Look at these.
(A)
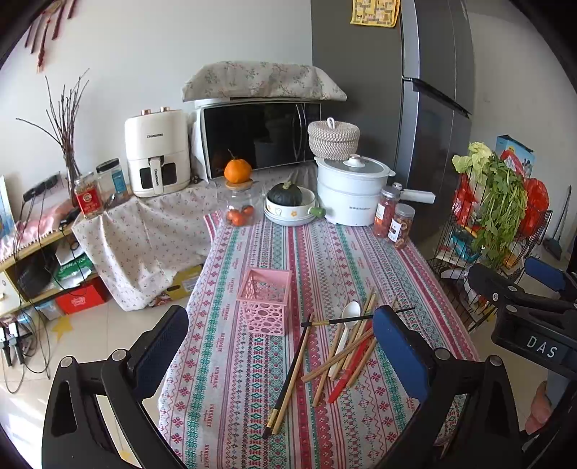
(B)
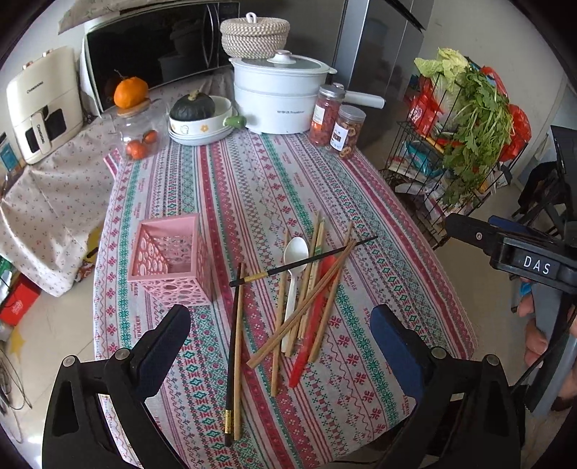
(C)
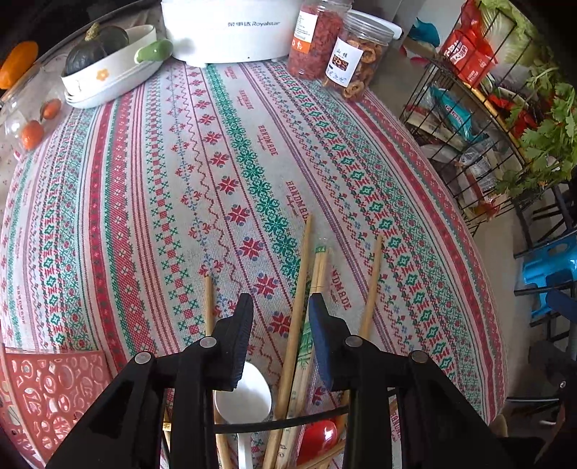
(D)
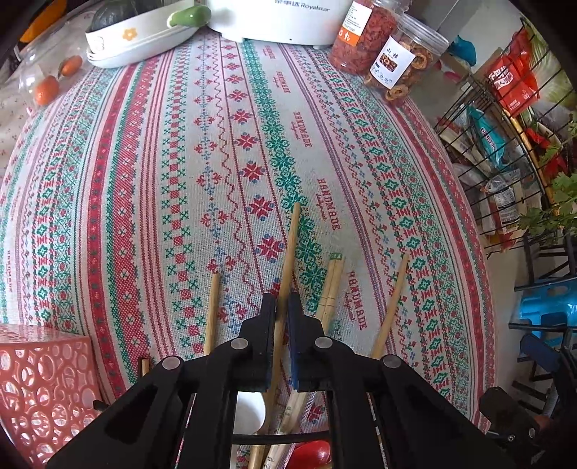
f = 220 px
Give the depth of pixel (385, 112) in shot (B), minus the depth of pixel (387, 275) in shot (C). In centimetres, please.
79.4 centimetres
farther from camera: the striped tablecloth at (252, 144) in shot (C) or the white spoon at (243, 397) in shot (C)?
the striped tablecloth
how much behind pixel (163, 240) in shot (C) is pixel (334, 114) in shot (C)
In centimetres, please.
7.4 centimetres
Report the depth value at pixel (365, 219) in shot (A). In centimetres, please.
63.8 centimetres
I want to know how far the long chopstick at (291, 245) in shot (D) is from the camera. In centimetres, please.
14.0 centimetres
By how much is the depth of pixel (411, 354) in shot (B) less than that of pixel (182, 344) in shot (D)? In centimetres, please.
4.6 centimetres
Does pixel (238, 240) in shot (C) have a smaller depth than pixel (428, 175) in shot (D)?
yes
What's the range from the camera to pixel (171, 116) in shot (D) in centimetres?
15.0 centimetres
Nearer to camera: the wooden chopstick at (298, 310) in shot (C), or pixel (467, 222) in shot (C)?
the wooden chopstick at (298, 310) in shot (C)
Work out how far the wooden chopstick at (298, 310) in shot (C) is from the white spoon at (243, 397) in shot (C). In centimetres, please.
6.9 centimetres
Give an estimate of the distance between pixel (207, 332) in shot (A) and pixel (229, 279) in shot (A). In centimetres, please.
14.6 centimetres
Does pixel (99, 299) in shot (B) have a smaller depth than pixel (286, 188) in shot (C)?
no
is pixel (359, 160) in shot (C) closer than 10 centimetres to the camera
no
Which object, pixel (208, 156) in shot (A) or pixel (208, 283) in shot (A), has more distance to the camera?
pixel (208, 156) in shot (A)
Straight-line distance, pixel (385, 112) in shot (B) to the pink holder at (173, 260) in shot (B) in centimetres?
122.9 centimetres
